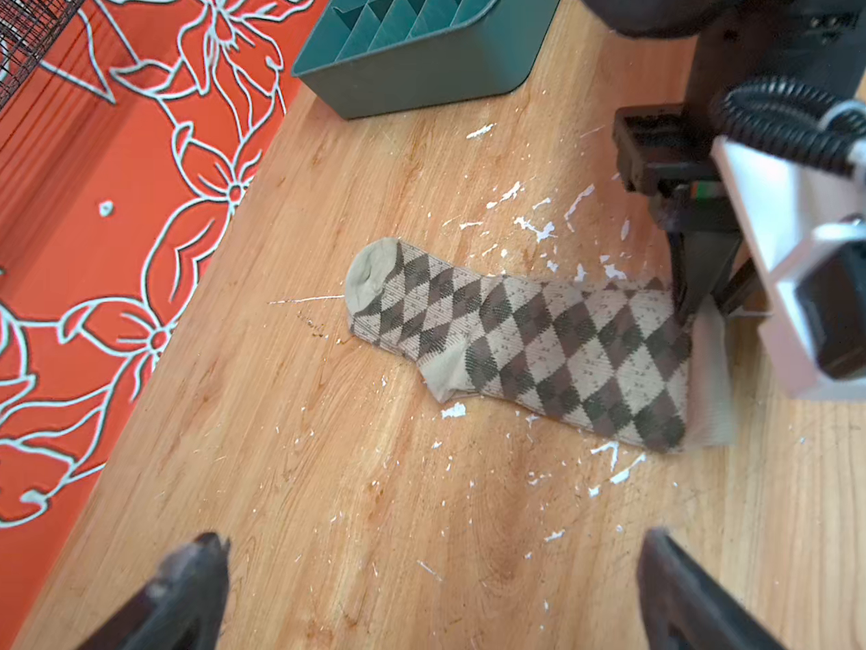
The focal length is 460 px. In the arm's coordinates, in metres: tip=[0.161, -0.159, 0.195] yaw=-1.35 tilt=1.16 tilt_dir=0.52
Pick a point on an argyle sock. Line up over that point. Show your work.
Argyle sock: at (591, 353)
Going straight down, the gripper lands at: (640, 595)
Offset right in the image ≈ 0.005 m, after correcting for the viewing angle (in raw pixels, the point is left of the landing spot)
Offset up in the image ≈ 0.117 m
Image right, in the arm's axes = (cos(yaw), sin(yaw)) = (cos(-1.35), sin(-1.35)) = (0.219, -0.976)
Image up, in the arm's axes = (-sin(yaw), cos(yaw)) = (0.976, 0.219)
Move = offset right × image right + offset up × image up = 0.005 × (0.219, -0.976) + 0.117 × (0.976, 0.219) = (0.115, 0.021) m
Goal = tip + move = (0.161, -0.159) + (0.115, 0.021) = (0.276, -0.138) m
Length of the move = √(0.115² + 0.021²) = 0.117 m
Lined up before the move (within 0.02 m)? 0.117 ≥ 0.02, so no
